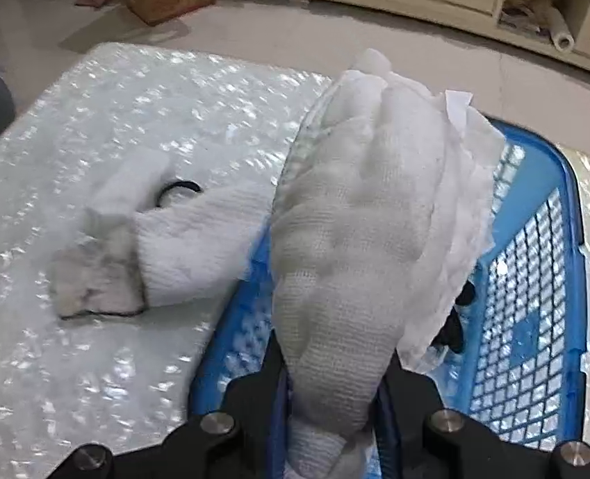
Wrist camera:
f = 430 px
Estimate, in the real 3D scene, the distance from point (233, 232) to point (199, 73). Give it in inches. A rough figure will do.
approx. 12 in

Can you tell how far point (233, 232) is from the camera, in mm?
approx. 335 mm

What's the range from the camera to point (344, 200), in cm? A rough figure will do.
approx. 10 cm

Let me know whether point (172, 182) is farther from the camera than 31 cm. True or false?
true

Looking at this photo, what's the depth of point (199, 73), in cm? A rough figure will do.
approx. 52 cm

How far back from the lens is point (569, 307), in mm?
approx. 195 mm

